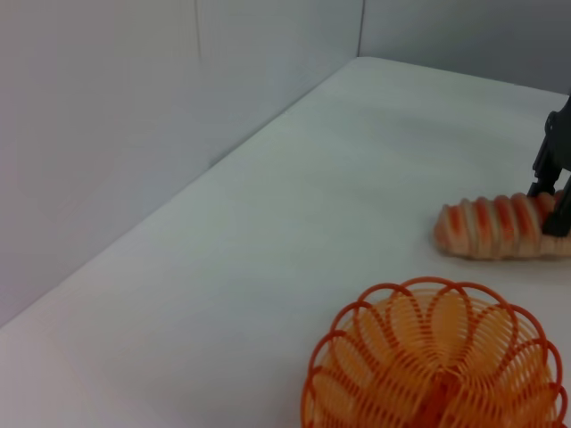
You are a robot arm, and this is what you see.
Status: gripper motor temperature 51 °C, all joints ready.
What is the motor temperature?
51 °C
Let me know the depth of the grey wall at pixel <135, 117>.
around 471 mm
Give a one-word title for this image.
Basket
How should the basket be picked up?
Grip its looped rim gently and keep it level so that anything inside stays put.
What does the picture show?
An orange woven basket with a looped rim sits on a white surface near a ridged, reddish-striped object and something black, with pale walls behind.
